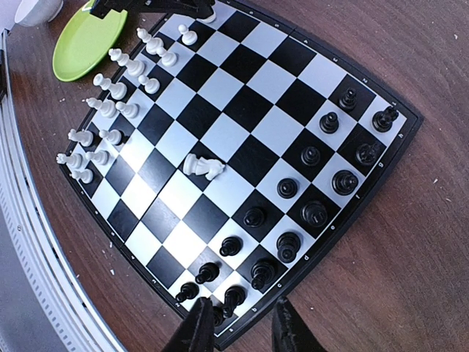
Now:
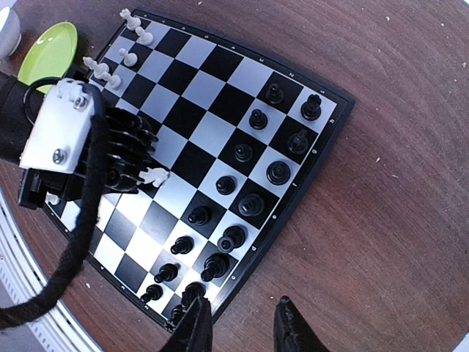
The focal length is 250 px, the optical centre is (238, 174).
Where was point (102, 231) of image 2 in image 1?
[139, 219]
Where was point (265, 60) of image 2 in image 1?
[339, 60]
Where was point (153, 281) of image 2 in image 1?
[191, 280]
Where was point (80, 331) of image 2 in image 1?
[96, 316]
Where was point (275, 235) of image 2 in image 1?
[330, 247]
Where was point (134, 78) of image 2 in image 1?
[192, 58]
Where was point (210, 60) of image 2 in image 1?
[280, 51]
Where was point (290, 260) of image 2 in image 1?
[337, 273]
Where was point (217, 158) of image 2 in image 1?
[280, 157]
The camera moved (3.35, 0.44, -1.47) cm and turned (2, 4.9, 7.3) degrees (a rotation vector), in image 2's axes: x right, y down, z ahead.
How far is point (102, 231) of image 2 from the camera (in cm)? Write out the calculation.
Same point in image 1: (139, 219)
Lens distortion: too large to triangulate
Depth ≈ 22.6 cm
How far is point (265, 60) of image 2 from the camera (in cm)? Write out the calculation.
Same point in image 1: (339, 60)
Lens distortion: too large to triangulate
Depth ≈ 21.5 cm
